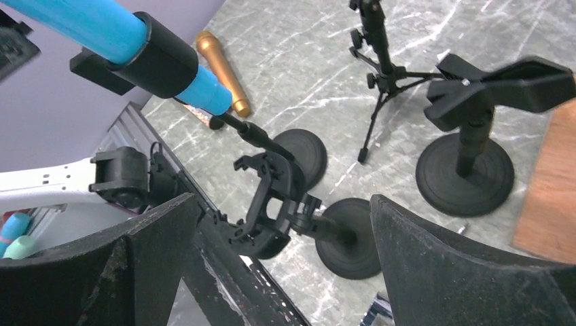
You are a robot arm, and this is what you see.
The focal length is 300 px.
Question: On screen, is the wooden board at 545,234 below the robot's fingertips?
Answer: Yes.

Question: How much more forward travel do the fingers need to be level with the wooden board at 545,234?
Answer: 6 centimeters.

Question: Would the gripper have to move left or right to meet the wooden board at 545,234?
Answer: Right.

